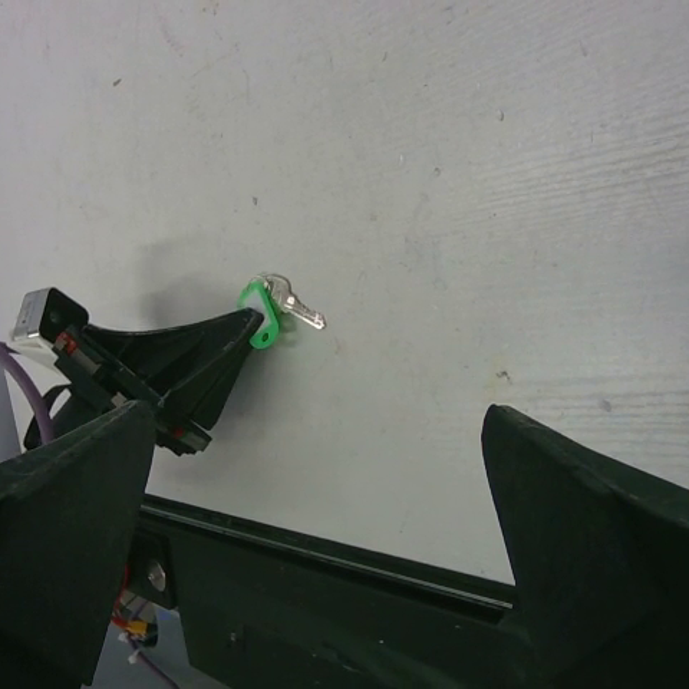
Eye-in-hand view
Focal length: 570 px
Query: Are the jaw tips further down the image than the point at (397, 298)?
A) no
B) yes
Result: B
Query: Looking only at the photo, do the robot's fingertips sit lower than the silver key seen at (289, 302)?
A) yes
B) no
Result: A
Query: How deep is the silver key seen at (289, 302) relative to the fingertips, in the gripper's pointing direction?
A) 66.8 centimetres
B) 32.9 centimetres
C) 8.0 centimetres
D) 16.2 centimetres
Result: D
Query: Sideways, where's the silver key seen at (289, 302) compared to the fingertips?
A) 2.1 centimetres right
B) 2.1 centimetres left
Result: B
